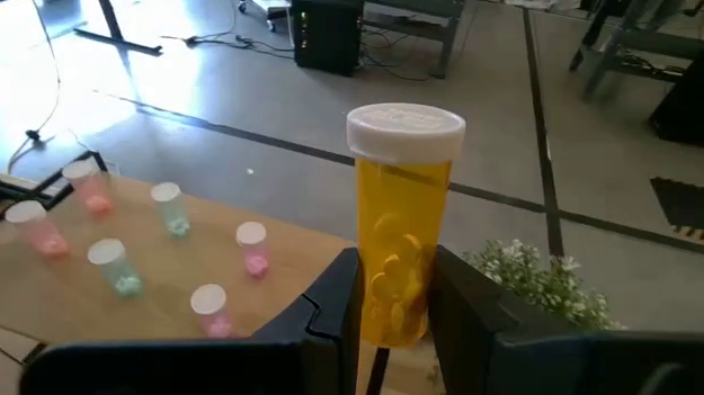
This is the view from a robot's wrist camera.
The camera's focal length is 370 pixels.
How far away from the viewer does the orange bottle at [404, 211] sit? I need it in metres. 0.08
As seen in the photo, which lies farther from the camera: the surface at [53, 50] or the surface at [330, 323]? surface at [53, 50]
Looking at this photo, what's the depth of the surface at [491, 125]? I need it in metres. 2.55
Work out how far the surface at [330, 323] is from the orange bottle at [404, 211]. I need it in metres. 0.03
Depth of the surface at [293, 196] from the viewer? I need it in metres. 1.89
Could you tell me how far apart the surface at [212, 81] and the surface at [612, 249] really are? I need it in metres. 2.70
